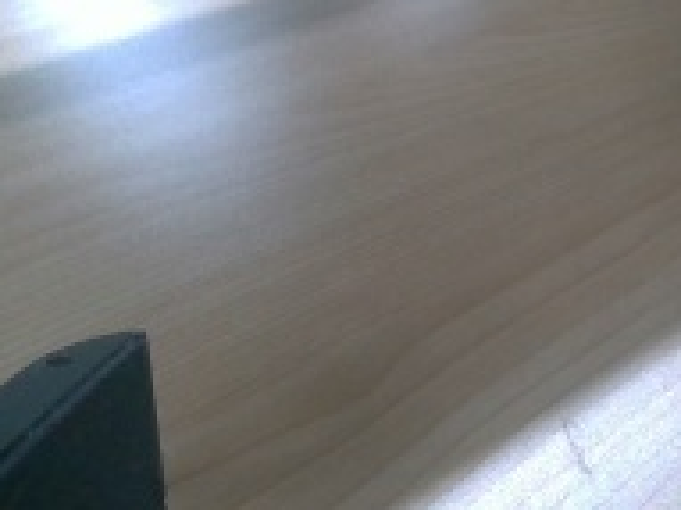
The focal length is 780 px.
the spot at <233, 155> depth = 256 millimeters
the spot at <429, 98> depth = 274 millimeters
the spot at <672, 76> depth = 278 millimeters
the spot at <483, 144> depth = 254 millimeters
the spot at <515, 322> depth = 202 millimeters
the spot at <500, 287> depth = 211 millimeters
